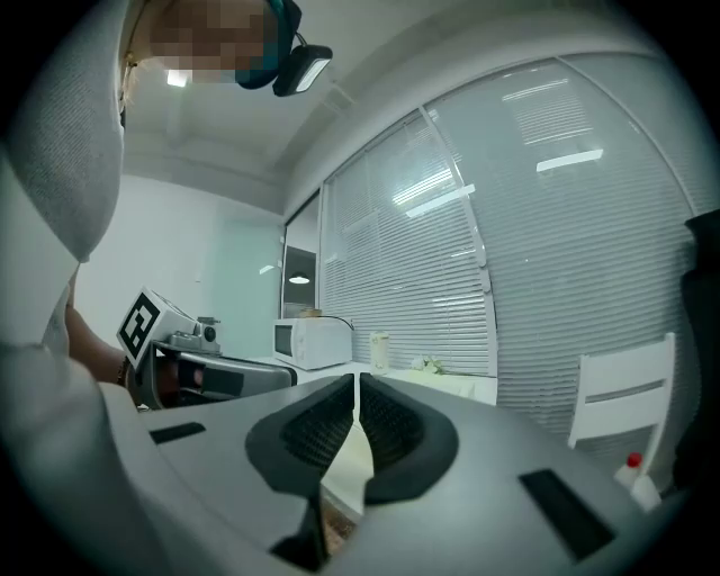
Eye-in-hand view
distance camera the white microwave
about 0.74 m
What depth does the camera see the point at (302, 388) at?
about 0.09 m
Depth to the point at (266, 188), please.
about 2.04 m
